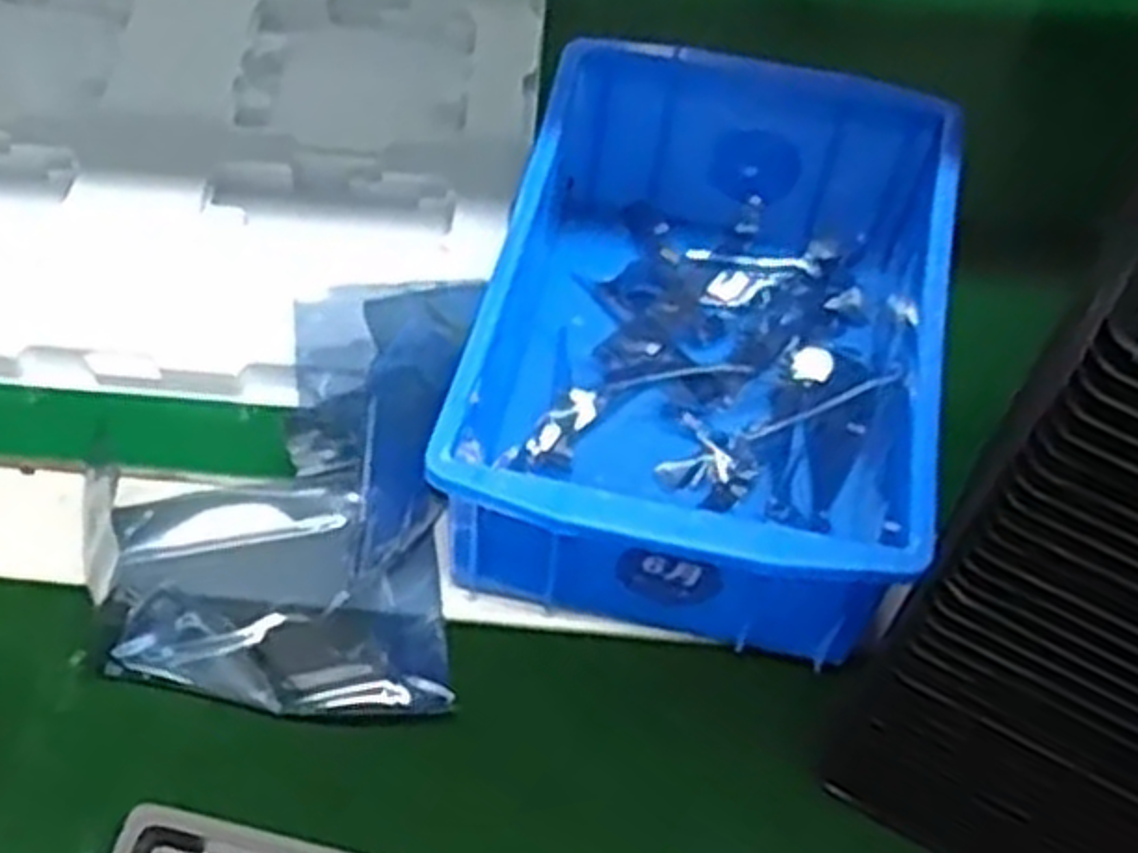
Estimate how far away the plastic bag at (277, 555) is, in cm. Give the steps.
Edges: (338, 288), (338, 718)
Real span ≈ 12.9 cm
Span in the image = 718 − 288 = 430 px
Focal length ≈ 1320 px
Distance from the camera = focal length × real span ÷ span in the image = 1320 × 12.9 ÷ 430 = 39.6 cm
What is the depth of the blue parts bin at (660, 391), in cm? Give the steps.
Edges: (768, 61), (645, 626)
Real span ≈ 18.0 cm
Span in the image = √((768 − 645)² + (626 − 61)²) = 578 px
Distance from the camera = focal length × real span ÷ span in the image = 1320 × 18.0 ÷ 578 = 41.1 cm
